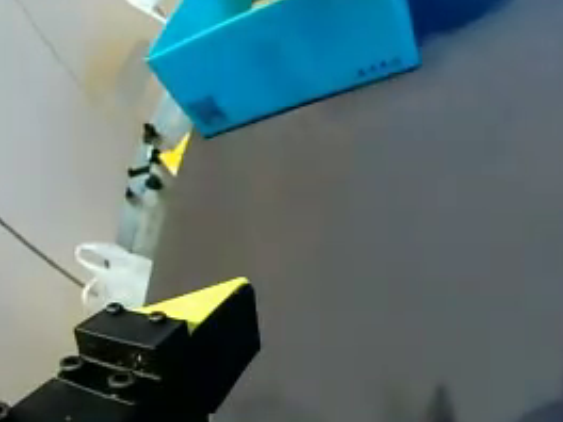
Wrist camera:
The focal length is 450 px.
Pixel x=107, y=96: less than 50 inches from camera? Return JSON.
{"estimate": false}

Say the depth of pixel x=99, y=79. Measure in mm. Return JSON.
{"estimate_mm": 2009}

